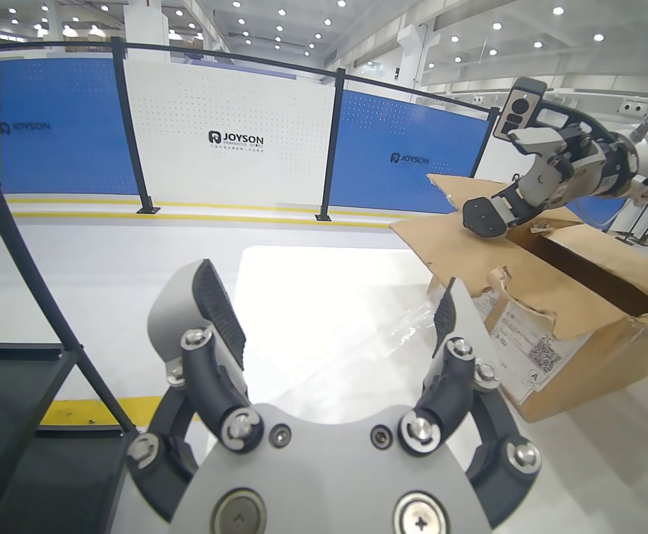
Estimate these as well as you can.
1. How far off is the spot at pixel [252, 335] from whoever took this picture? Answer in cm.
approximately 32 centimeters
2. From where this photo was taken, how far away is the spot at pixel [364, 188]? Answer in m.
approximately 2.25 meters
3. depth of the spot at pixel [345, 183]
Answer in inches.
approximately 86 inches
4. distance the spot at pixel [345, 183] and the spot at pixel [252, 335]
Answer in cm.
approximately 207 centimeters
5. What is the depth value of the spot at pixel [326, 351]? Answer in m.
approximately 0.31 meters
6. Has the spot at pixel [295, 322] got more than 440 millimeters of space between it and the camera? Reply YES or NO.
NO
